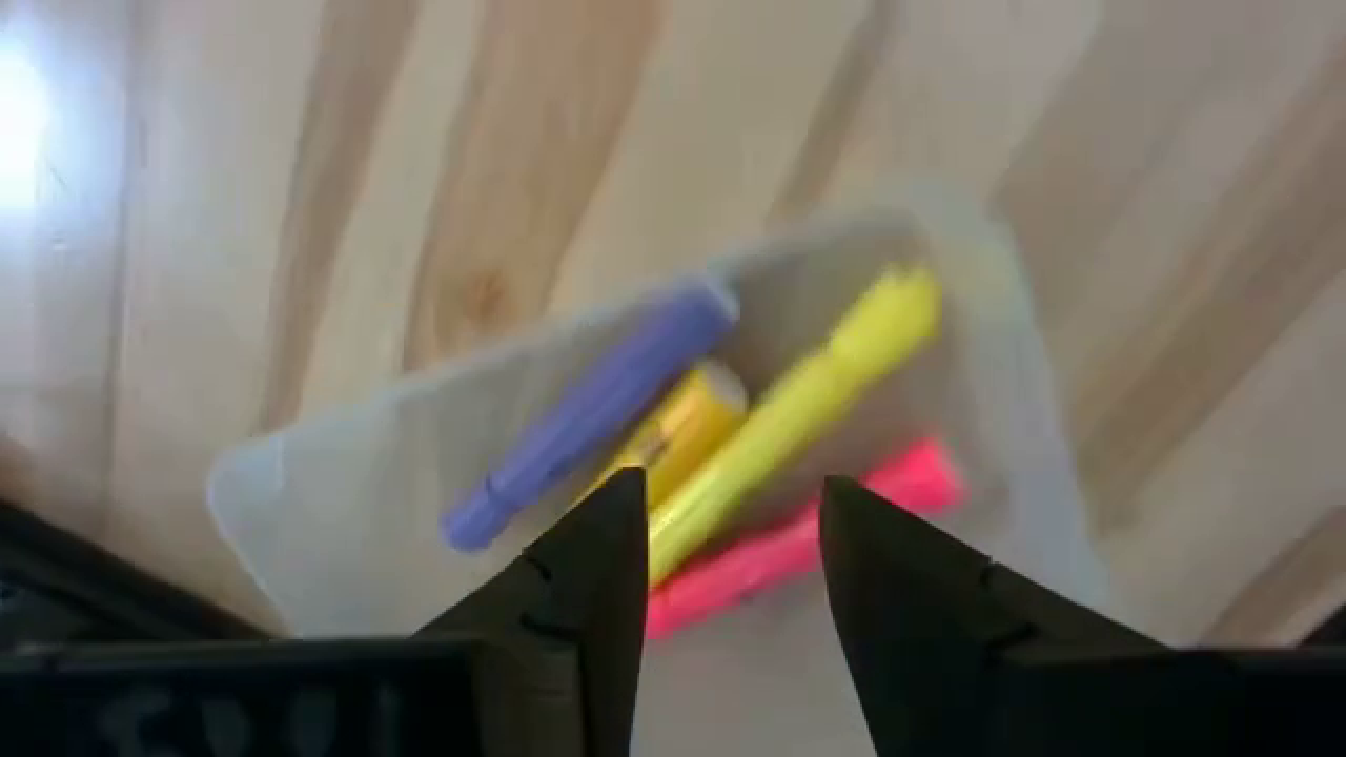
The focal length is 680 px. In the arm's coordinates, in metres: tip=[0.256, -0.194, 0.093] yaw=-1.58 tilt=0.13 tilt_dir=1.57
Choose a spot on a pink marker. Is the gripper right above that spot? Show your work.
Pink marker: at (913, 480)
Where the gripper would land: (757, 344)
Offset right in the image ≈ 0.043 m
Offset up in the image ≈ -0.032 m
Image right, in the arm's axes = (cos(yaw), sin(yaw)) = (cos(-1.58), sin(-1.58)) = (-0.009, -1.000)
Image up, in the arm's axes = (-sin(yaw), cos(yaw)) = (1.000, -0.009)
Move = offset right · image right + offset up · image up = 0.043 · (-0.009, -1.000) + (-0.032) · (1.000, -0.009) = (-0.032, -0.043) m
Goal = tip + move = (0.256, -0.194) + (-0.032, -0.043) = (0.224, -0.237) m
Distance to move = √((-0.032)² + (-0.043)²) = 0.054 m
Lined up (within 0.02 m)? 0.054 ≥ 0.02, so no
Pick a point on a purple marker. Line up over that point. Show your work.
Purple marker: at (680, 333)
Where the gripper would land: (757, 344)
Offset right in the image ≈ -0.021 m
Offset up in the image ≈ 0.004 m
Image right, in the arm's axes = (cos(yaw), sin(yaw)) = (cos(-1.58), sin(-1.58)) = (-0.009, -1.000)
Image up, in the arm's axes = (-sin(yaw), cos(yaw)) = (1.000, -0.009)
Move = offset right · image right + offset up · image up = -0.021 · (-0.009, -1.000) + 0.004 · (1.000, -0.009) = (0.004, 0.021) m
Goal = tip + move = (0.256, -0.194) + (0.004, 0.021) = (0.260, -0.173) m
Distance to move = √(0.004² + 0.021²) = 0.021 m
Lined up before moving (within 0.02 m)? 0.021 ≥ 0.02, so no
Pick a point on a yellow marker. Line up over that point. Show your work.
Yellow marker: at (699, 413)
Where the gripper would land: (757, 344)
Offset right in the image ≈ -0.015 m
Offset up in the image ≈ -0.016 m
Image right, in the arm's axes = (cos(yaw), sin(yaw)) = (cos(-1.58), sin(-1.58)) = (-0.009, -1.000)
Image up, in the arm's axes = (-sin(yaw), cos(yaw)) = (1.000, -0.009)
Move = offset right · image right + offset up · image up = -0.015 · (-0.009, -1.000) + (-0.016) · (1.000, -0.009) = (-0.016, 0.015) m
Goal = tip + move = (0.256, -0.194) + (-0.016, 0.015) = (0.240, -0.179) m
Distance to move = √((-0.016)² + 0.015²) = 0.022 m
Lined up before moving (within 0.02 m)? 0.022 ≥ 0.02, so no
